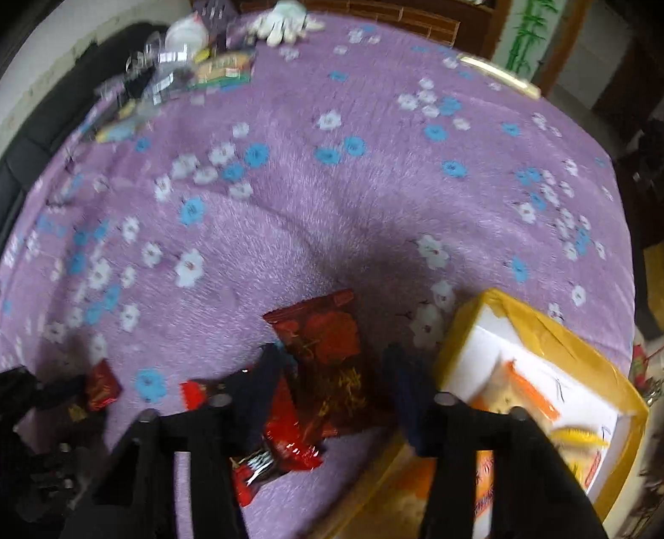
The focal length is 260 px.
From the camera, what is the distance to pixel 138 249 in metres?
0.16

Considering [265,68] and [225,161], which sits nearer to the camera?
[225,161]

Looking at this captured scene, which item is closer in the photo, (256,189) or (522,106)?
(256,189)

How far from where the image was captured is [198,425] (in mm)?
63

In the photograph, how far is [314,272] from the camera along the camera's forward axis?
0.15 meters

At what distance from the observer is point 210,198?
17.1 cm

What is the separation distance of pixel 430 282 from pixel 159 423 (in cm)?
15.6

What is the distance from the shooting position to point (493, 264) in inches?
6.20

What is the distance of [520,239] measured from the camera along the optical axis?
0.17 m

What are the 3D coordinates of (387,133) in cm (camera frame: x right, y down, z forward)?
(4.8, -12.0, 20.3)

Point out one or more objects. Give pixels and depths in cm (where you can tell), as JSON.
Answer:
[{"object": "black chair", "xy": [33, 136]}, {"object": "dark red snack bag", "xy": [329, 347], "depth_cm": 11.9}, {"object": "yellow tray", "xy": [541, 326], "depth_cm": 10.3}]

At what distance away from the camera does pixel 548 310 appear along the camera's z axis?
0.14m

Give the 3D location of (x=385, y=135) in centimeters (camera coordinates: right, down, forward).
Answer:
(4.6, -11.6, 20.1)

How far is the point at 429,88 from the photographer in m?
0.23

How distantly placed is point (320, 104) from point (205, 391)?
254 millimetres

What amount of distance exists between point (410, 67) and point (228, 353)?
367 millimetres

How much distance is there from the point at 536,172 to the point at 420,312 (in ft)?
0.68

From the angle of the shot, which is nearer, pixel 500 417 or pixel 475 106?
pixel 500 417
